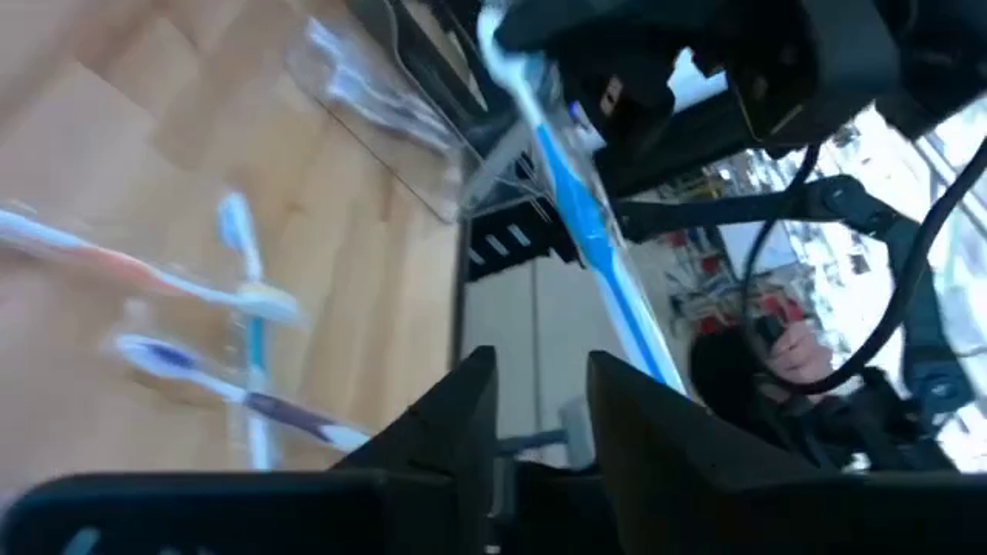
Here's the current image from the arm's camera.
With respect to the gripper, is the held toothbrush @ [594, 232] located on the left or on the right?
=> right
Report the distance the held toothbrush @ [594, 232] lies ahead of the fingertips along the gripper's heading.
=> 7.8 cm
